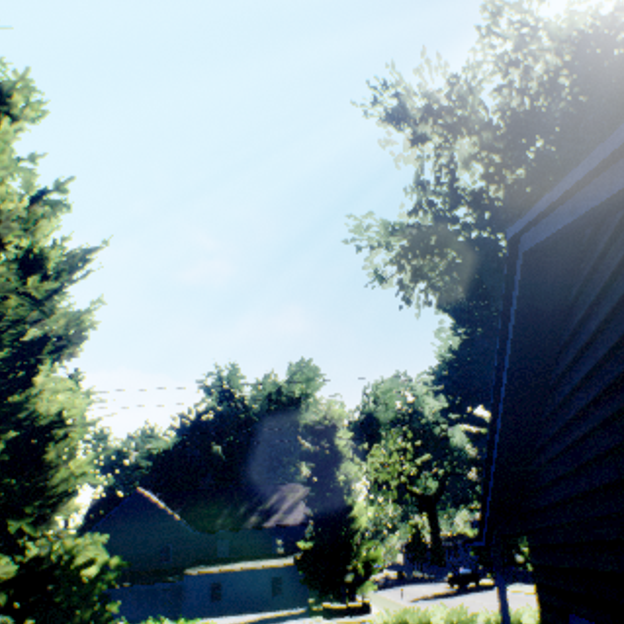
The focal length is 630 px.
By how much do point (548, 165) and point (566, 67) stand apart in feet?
13.1

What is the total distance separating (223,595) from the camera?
51085 mm

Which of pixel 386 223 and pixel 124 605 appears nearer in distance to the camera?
pixel 386 223

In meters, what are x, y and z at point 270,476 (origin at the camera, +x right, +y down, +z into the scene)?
(-4.19, 18.64, 69.96)

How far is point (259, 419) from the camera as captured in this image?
79440mm

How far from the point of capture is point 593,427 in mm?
5040

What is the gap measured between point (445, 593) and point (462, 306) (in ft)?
119

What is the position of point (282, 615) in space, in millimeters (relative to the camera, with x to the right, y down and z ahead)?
(-1893, 22029, 44378)

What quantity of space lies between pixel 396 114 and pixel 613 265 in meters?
22.7

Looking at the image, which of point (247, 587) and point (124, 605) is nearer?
point (247, 587)

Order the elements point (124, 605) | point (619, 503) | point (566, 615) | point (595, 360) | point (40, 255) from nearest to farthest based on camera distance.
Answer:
point (619, 503)
point (595, 360)
point (566, 615)
point (40, 255)
point (124, 605)

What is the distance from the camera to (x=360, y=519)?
48781mm

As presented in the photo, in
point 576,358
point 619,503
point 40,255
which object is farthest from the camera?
point 40,255

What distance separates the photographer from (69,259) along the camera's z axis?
1542cm

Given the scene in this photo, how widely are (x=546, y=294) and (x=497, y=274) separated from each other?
1762cm

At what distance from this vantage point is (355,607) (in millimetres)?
37082

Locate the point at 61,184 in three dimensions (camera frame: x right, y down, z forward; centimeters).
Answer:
(-452, -229, 1232)

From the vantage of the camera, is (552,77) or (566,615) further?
(552,77)

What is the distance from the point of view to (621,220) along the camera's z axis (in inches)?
160

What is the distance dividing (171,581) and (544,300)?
52837 millimetres

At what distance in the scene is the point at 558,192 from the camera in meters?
3.41

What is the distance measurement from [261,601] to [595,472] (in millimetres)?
51463

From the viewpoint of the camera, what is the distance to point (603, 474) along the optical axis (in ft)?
16.0
